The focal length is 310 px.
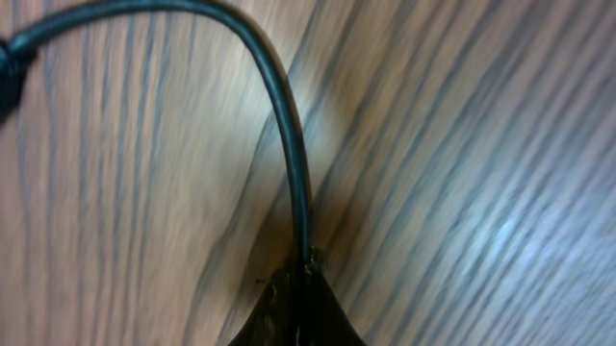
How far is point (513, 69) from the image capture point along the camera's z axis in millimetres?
72

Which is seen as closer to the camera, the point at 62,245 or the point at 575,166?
the point at 575,166

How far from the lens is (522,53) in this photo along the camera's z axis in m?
0.071

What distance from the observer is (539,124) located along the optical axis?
0.246ft

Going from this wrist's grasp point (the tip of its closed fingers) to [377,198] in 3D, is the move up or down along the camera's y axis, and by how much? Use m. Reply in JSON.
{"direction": "up", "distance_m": 0.027}

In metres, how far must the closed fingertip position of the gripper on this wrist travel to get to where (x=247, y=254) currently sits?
0.020

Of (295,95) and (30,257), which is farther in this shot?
(30,257)

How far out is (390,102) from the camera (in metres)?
0.078

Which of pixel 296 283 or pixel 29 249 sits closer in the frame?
pixel 296 283

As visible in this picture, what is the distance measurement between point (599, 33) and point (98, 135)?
0.129 metres

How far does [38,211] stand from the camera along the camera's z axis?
0.339 ft

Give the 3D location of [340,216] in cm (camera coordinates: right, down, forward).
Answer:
(1.0, 1.3, 8.9)

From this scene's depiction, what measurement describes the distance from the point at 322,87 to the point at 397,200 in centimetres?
3.6

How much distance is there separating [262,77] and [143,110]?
0.036 m

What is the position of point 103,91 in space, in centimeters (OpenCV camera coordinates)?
(-5.7, -2.3, 8.7)

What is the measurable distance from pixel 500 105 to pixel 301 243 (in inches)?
2.47

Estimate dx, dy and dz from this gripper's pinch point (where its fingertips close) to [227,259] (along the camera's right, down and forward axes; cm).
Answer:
(-2.4, -0.7, 0.3)

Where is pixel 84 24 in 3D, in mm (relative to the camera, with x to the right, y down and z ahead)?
(-59, -39, 82)

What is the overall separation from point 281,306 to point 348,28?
66 mm

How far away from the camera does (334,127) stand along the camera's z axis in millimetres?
82

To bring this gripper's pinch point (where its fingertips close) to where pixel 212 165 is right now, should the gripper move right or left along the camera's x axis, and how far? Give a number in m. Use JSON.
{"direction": "left", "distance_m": 0.026}

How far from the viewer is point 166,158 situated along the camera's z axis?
0.091 meters

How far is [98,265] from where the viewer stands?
106 millimetres

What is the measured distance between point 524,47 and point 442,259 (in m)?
0.058

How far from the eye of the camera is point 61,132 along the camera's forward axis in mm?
93
